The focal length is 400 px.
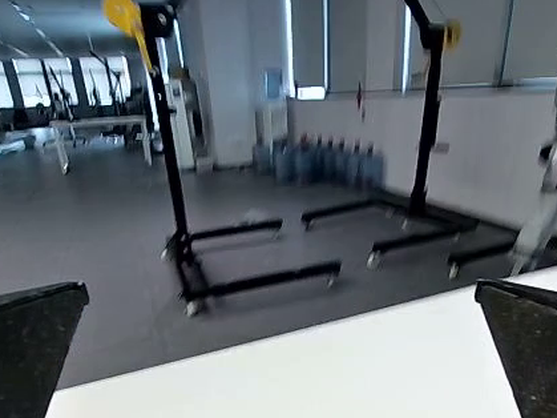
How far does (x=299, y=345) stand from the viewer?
0.424 metres

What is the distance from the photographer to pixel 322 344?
16.65 inches

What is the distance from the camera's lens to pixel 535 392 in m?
0.073

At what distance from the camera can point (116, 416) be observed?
0.331 m

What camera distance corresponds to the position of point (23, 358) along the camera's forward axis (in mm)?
75

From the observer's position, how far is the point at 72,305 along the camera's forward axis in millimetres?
91

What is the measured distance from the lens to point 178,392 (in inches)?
14.07

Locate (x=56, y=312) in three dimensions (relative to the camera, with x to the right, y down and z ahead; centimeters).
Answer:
(-4.9, 2.2, 8.5)

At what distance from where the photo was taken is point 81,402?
1.146 ft

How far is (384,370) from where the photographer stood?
377mm
